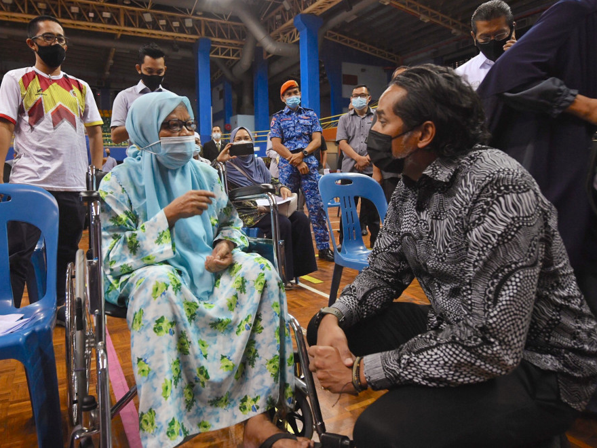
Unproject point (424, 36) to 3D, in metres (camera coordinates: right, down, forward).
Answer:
(3.63, -5.39, 12.86)

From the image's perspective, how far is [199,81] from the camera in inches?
473

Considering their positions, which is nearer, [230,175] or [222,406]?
[222,406]

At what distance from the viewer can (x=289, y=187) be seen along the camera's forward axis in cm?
371

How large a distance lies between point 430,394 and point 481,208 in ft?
1.25

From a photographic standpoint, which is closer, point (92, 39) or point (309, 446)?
point (309, 446)

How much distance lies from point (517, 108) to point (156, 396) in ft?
4.28

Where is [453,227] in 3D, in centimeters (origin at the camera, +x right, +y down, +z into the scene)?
(33, 1, 94)

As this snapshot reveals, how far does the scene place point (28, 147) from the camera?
79.7 inches

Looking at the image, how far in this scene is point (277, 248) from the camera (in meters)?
1.47

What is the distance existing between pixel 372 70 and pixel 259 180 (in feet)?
39.5

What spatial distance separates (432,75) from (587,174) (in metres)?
0.62

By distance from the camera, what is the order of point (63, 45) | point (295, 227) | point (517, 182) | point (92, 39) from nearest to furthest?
point (517, 182) < point (63, 45) < point (295, 227) < point (92, 39)

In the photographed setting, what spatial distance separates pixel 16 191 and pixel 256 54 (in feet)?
42.3

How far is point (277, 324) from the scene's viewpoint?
4.24 ft

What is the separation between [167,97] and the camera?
146 cm

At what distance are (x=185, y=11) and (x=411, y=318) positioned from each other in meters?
12.7

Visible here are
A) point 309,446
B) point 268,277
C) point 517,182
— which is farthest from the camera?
point 268,277

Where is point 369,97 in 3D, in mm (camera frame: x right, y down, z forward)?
(648, -1157, 4084)

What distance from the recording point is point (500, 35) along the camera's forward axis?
6.30 feet

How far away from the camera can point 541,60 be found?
131 cm

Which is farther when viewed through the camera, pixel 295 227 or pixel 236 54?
pixel 236 54

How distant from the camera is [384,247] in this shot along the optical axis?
47.1 inches
